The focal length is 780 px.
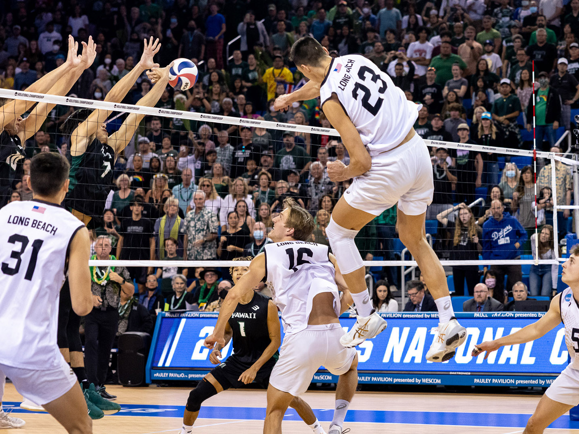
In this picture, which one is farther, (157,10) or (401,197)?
(157,10)

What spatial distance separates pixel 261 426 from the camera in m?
8.30

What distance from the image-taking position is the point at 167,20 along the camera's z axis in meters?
22.2

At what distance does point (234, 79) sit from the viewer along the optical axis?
19213 millimetres

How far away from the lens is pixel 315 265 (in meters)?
6.38

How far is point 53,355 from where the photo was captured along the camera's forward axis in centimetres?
423

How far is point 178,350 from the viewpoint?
12.6 m

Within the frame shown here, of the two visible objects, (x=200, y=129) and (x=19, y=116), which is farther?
(x=200, y=129)

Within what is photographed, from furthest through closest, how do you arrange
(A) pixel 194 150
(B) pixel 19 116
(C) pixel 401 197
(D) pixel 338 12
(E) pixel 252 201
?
(D) pixel 338 12, (A) pixel 194 150, (E) pixel 252 201, (B) pixel 19 116, (C) pixel 401 197

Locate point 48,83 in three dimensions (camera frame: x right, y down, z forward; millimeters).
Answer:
(-2281, -1266, 7434)

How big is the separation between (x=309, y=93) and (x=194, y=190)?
7601 mm

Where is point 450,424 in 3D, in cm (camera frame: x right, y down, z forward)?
(171, 220, 825)

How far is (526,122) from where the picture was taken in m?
16.3

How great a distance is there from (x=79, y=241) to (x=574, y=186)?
27.8 ft

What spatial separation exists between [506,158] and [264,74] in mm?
6604

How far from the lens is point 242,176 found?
14462 mm

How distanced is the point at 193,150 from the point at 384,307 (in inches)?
218

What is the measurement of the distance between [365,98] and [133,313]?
842 centimetres

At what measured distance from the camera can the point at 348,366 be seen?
648 centimetres

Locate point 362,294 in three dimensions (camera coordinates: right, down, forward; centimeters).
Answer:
(56, 59, 596)

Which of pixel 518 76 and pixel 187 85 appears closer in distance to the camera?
pixel 187 85

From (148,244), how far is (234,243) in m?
1.55

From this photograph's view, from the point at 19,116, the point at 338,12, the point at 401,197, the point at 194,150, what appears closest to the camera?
the point at 401,197
